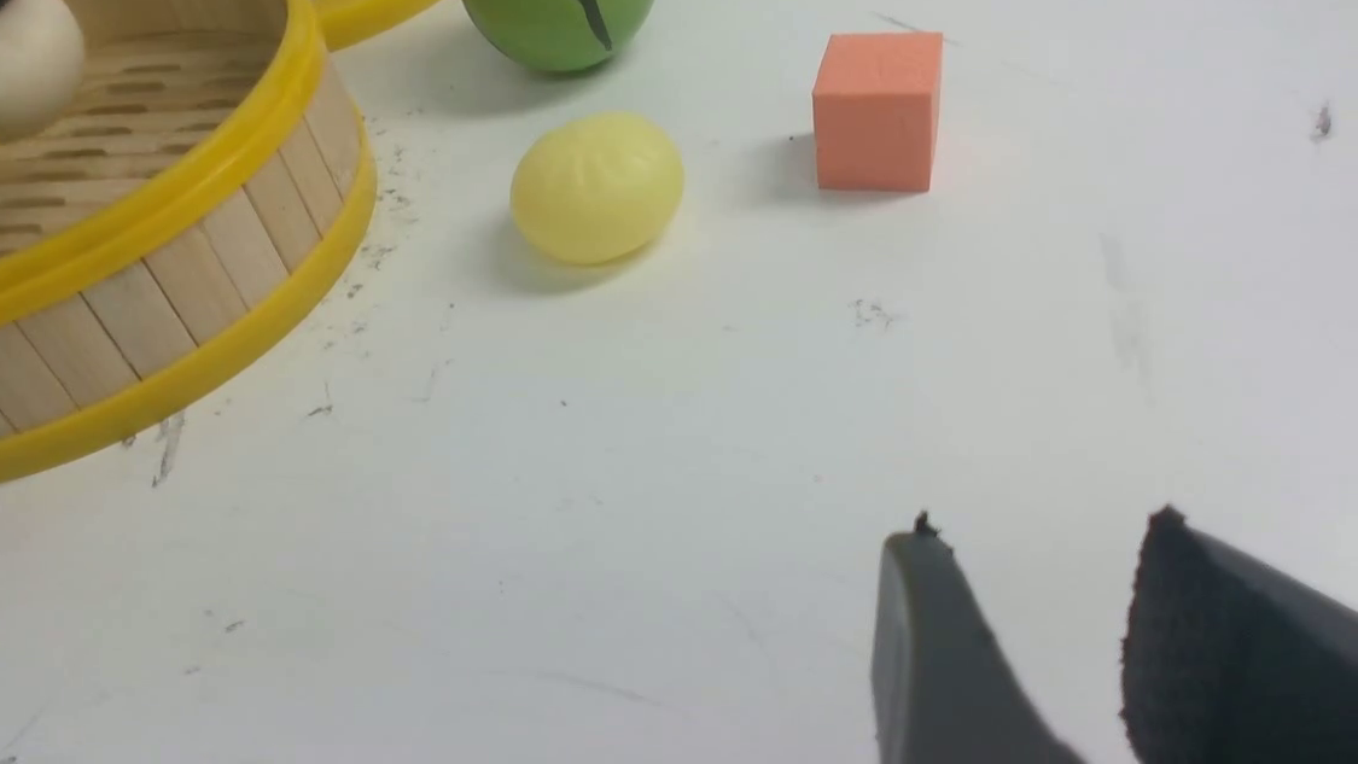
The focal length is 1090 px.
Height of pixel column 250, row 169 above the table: 0.055m
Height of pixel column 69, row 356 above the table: 0.035m
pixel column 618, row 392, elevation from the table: 0.000m
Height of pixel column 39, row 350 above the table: 0.040m
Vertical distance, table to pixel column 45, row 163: 0.033m
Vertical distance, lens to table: 0.210m
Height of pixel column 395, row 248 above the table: 0.000m
